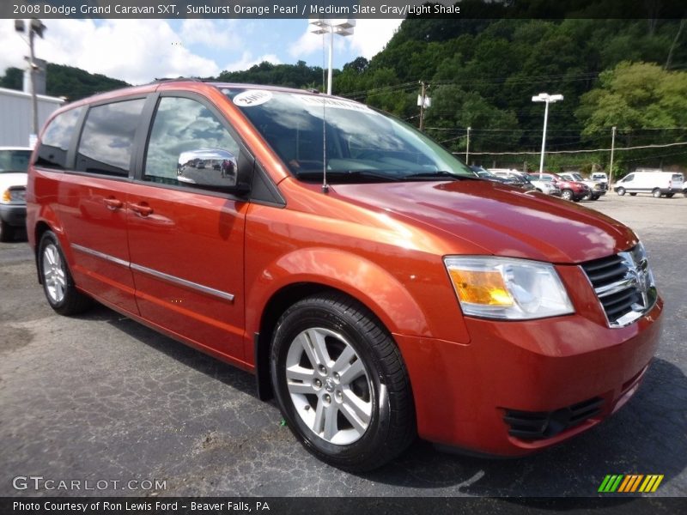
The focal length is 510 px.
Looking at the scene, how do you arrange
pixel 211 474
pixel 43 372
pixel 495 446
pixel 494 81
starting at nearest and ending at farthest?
pixel 495 446 < pixel 211 474 < pixel 43 372 < pixel 494 81

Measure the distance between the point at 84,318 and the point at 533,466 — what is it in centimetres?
371

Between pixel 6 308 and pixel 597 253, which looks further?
pixel 6 308

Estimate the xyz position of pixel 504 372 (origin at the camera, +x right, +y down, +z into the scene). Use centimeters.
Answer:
(56, 40, 177)

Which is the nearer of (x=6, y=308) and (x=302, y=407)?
(x=302, y=407)

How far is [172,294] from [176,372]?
0.61m

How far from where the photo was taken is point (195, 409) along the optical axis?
2.76 m

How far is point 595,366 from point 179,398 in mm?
2169

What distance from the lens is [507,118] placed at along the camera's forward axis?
69.6 meters

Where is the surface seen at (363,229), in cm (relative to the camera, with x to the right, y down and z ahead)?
(8, -11, 206)

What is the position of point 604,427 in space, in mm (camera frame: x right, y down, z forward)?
(1338, 872, 2588)

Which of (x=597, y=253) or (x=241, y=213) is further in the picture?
(x=241, y=213)

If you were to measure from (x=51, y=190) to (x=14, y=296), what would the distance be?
160 centimetres

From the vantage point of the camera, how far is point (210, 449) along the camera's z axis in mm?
2389

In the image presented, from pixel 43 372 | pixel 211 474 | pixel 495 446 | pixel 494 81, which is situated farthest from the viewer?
pixel 494 81

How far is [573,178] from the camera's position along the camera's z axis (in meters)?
32.8

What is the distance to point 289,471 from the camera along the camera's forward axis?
7.34ft

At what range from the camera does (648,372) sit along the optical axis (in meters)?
3.28

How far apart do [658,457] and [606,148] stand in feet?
221

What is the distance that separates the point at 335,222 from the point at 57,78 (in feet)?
82.2

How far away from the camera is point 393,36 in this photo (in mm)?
76312

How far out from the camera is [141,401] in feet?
9.35

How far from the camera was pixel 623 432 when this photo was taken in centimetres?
256
